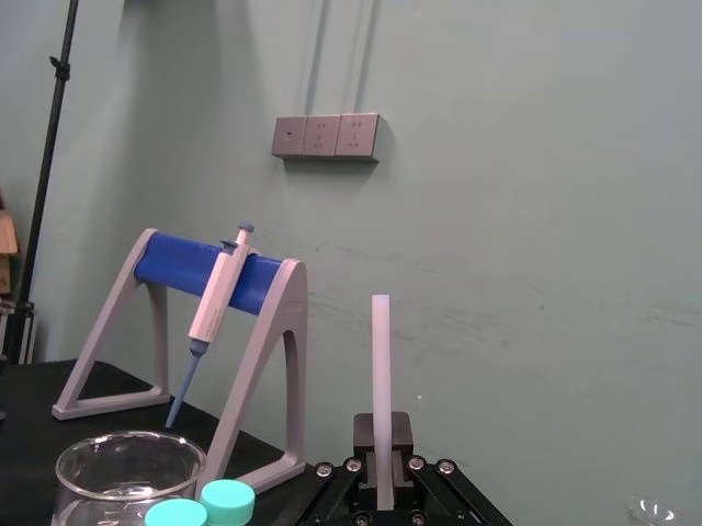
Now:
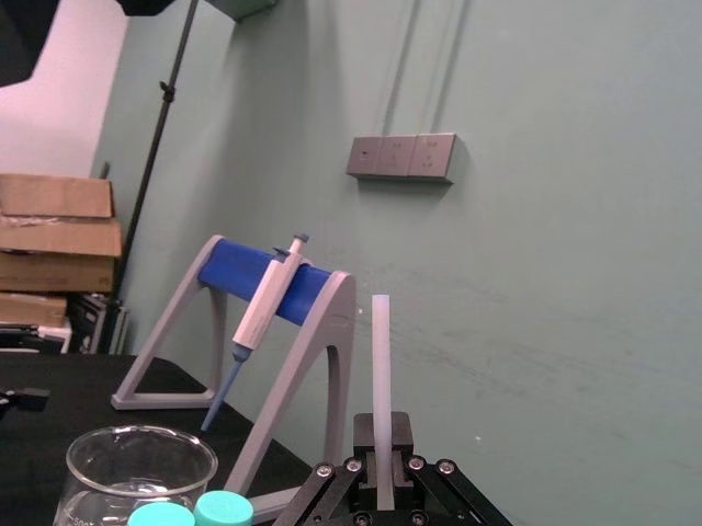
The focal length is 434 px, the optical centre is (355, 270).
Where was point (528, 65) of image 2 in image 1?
[441, 46]
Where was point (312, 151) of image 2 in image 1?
[231, 132]
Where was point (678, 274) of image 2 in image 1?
[578, 237]
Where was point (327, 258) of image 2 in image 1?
[259, 241]
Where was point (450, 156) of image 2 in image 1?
[375, 135]
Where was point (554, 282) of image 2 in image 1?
[477, 250]
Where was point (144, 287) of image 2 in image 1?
[51, 285]
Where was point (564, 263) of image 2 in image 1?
[484, 233]
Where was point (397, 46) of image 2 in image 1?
[313, 23]
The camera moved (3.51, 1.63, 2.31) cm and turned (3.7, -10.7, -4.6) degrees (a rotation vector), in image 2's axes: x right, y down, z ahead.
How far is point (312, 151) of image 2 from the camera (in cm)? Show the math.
Same point in image 1: (231, 132)
Lens distortion: small
With the camera's turn undone = (231, 132) rotated by (-3.7, 10.7, 4.6) degrees = (326, 160)
Shift in x = 326 - 312 = 14 px
Pixels from centre = 326 - 355 = -29 px
Depth = (focal length × move right - pixels from centre × move ahead) / shift = (434 × 3.51 - (-29) × 2.31) / 14 = (1523.34 - (-66.99)) / 14 = 1590.33 / 14 = 113.6 cm
